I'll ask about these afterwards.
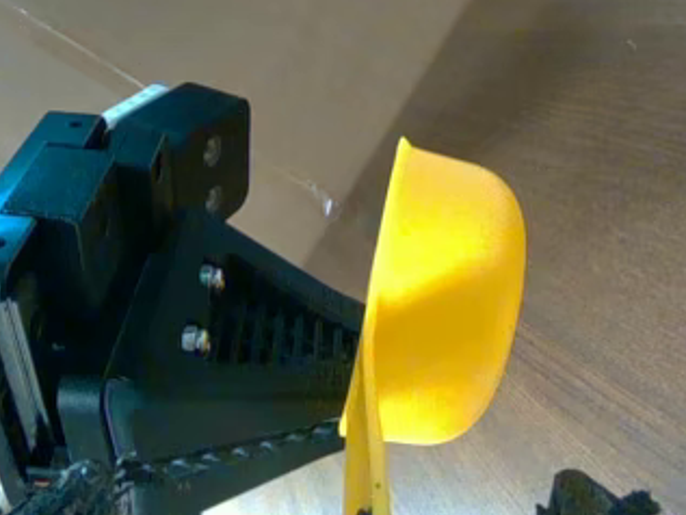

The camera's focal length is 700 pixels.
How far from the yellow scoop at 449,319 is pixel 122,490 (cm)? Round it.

roughly 8 cm

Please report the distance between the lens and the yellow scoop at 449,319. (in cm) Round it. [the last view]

14 cm from the camera.

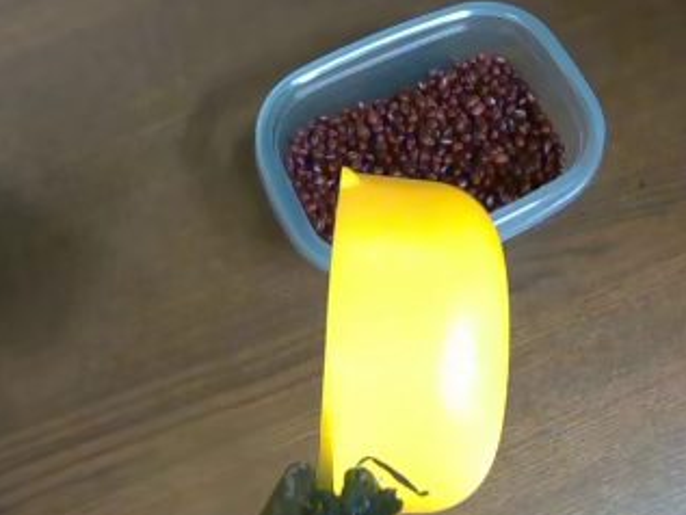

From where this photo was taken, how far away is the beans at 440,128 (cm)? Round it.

Close to 37 cm.

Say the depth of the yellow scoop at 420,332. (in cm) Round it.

10 cm or so.

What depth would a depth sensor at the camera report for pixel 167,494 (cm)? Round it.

It's about 36 cm away.

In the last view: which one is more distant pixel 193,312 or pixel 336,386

Probably pixel 193,312.

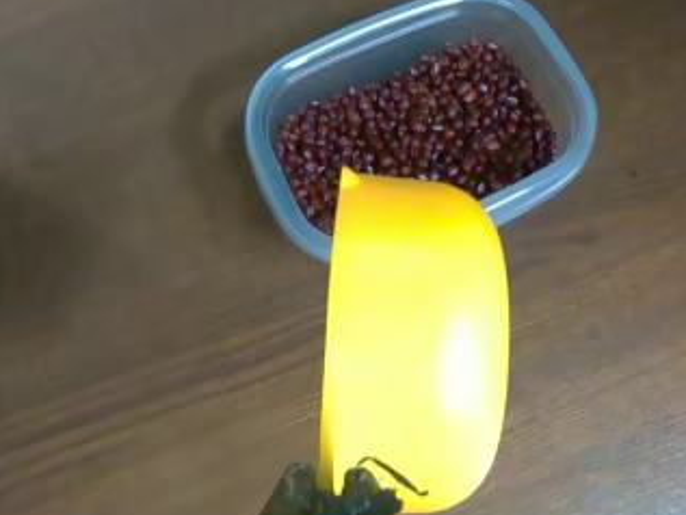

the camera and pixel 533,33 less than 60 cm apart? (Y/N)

Y.

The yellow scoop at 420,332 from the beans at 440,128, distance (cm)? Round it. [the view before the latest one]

Approximately 29 cm.

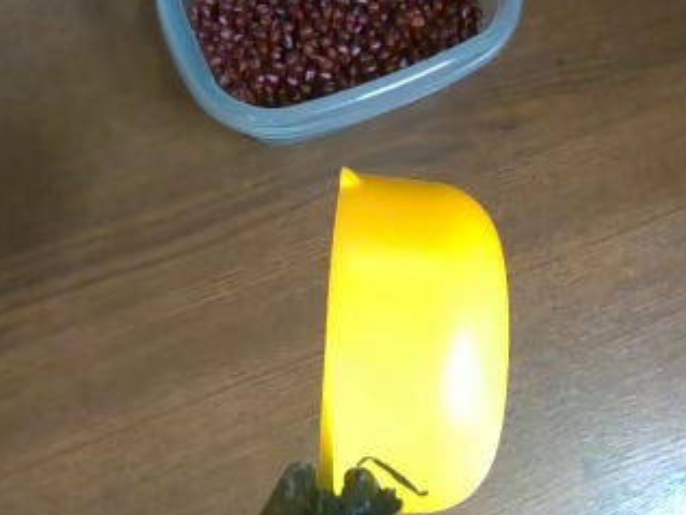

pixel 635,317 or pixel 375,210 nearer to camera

The closer one is pixel 375,210.

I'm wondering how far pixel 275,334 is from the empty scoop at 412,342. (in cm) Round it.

Straight line: 26 cm.

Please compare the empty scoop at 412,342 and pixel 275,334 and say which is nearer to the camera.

The empty scoop at 412,342 is nearer the lens.

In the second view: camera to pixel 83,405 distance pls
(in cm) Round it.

37 cm.

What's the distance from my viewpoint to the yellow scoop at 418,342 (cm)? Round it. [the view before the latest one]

10 cm or so.

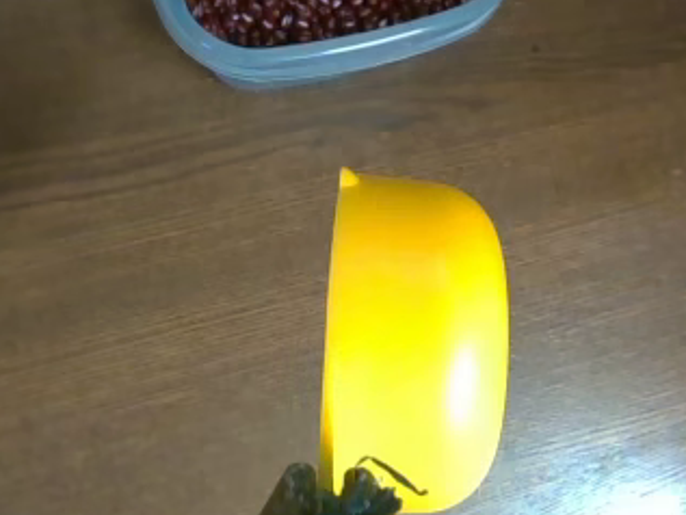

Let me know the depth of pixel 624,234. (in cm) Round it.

Close to 38 cm.

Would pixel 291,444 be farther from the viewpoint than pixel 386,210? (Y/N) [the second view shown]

Y.

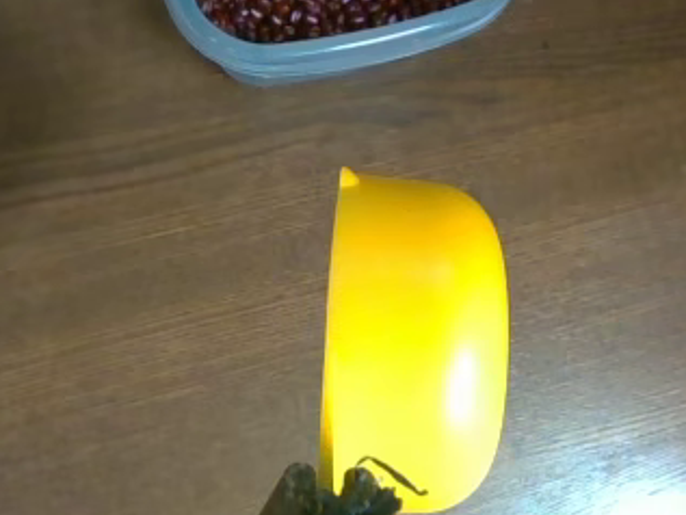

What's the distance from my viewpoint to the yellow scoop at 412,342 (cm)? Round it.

9 cm.

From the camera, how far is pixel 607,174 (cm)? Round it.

The depth is 38 cm.

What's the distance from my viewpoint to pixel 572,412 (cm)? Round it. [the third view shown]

Around 36 cm.

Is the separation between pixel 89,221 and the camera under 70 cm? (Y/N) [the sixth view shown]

Y.

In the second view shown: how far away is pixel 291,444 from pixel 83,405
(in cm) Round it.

~11 cm

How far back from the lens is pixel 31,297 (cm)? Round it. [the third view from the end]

Around 35 cm.

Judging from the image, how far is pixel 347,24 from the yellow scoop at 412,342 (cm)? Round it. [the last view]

26 cm

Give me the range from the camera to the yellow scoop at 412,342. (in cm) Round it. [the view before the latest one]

About 10 cm from the camera.

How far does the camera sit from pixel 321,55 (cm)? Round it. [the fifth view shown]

Roughly 29 cm.

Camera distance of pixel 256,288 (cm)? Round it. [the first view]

Somewhere near 17 cm.

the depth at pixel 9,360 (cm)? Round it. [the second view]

It's roughly 38 cm from the lens.

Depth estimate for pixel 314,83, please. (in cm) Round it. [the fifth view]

Roughly 37 cm.

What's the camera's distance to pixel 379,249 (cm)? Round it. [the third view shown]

I'd say 10 cm.

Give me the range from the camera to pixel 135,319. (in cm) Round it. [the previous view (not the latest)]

About 34 cm.

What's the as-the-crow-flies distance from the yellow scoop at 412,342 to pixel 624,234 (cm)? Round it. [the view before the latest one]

Estimated: 32 cm.

